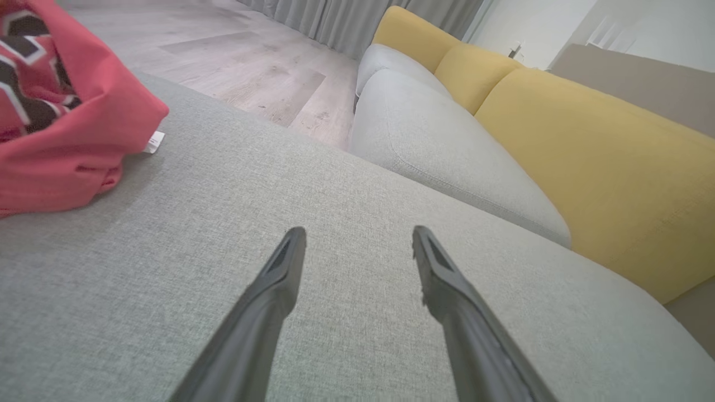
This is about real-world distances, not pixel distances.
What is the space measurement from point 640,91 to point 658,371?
124.4cm

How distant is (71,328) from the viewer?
0.117 meters

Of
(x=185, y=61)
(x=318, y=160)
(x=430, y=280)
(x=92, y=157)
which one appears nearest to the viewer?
(x=430, y=280)

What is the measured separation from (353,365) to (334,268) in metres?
0.067

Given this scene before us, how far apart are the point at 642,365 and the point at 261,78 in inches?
68.50

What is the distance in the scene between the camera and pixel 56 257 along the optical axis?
0.134 m

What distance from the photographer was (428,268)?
3.41 inches

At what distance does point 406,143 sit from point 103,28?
1.518 meters

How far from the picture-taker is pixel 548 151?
92.1 centimetres

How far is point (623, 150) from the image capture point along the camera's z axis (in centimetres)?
68.6

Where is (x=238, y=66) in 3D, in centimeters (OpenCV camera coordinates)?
(-65.5, -81.0, 147.9)

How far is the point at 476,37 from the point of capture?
268.1cm

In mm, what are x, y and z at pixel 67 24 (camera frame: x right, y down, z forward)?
(-160, -104, 137)

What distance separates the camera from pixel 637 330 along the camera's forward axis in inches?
12.93

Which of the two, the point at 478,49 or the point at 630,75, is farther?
the point at 478,49

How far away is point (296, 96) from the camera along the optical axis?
1517 millimetres

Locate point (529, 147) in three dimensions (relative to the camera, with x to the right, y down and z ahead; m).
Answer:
(0.643, -0.248, 1.010)

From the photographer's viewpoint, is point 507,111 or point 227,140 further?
point 507,111

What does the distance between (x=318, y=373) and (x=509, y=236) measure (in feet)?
1.089

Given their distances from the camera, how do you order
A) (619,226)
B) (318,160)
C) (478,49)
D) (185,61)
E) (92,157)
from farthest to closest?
(478,49) → (185,61) → (619,226) → (318,160) → (92,157)

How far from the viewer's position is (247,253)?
0.181 meters

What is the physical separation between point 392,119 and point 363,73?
114.4 cm

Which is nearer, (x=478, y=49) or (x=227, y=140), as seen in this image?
(x=227, y=140)
